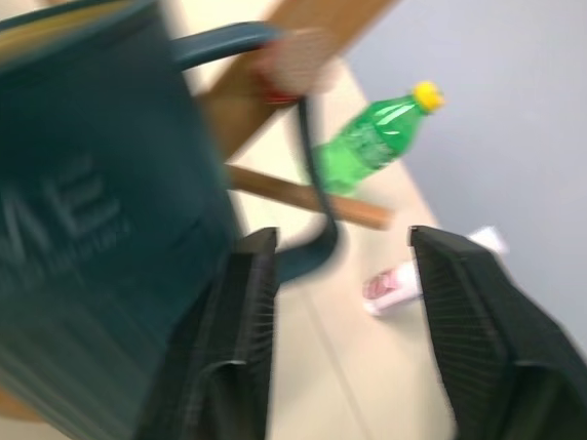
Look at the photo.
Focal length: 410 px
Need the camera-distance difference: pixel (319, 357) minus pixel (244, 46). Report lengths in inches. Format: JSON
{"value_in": 9.3}

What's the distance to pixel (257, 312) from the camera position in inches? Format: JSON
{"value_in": 2.7}

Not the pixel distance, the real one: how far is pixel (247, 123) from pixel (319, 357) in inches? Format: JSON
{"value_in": 10.1}

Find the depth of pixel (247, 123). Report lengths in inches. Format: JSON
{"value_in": 5.2}

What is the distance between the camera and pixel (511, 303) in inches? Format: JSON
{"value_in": 2.6}

